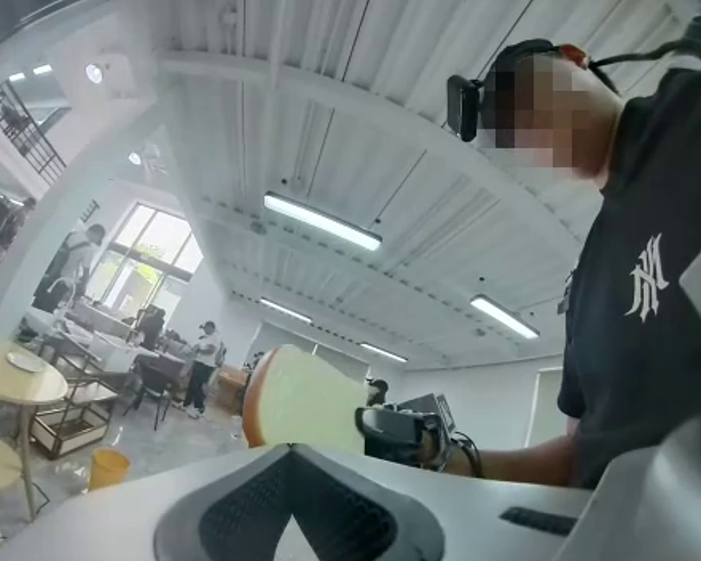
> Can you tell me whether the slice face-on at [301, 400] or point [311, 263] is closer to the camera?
The slice face-on at [301, 400].
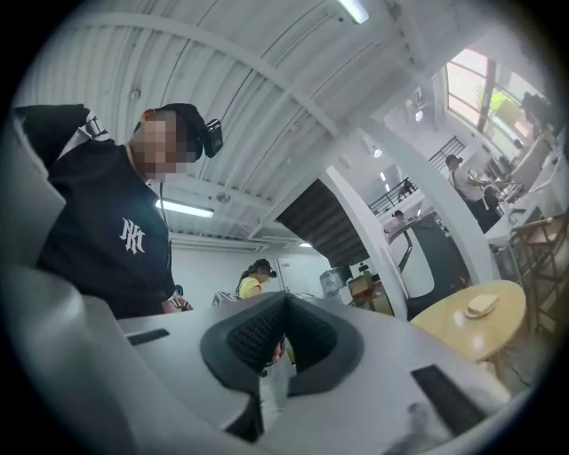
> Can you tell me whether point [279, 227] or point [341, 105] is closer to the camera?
Point [341, 105].
